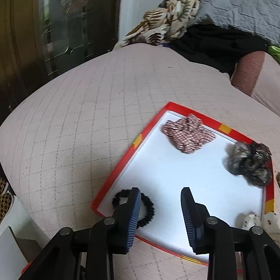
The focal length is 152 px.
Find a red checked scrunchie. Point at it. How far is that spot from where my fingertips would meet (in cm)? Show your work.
Where the fingertips would meet: pixel (161, 192), depth ≈ 13.1 cm
Red checked scrunchie: pixel (186, 134), depth ≈ 25.9 cm
Ahead = object depth - fingertip depth = 25.9 - 13.1 = 12.8 cm
Right of the fingertips ≈ 4.4 cm
Down from the fingertips ≈ -6.6 cm
Distance = sqrt(ahead^2 + right^2 + down^2) = sqrt(12.8^2 + 4.4^2 + (-6.6)^2) = 15.1 cm
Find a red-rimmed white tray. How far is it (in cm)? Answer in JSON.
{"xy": [122, 160], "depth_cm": 21.2}
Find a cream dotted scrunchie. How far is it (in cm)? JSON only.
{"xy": [251, 219], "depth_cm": 18.1}
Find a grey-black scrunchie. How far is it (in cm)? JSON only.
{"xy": [250, 164], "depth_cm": 22.8}
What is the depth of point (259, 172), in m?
0.23
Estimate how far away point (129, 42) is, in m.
0.64
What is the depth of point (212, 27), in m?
0.49
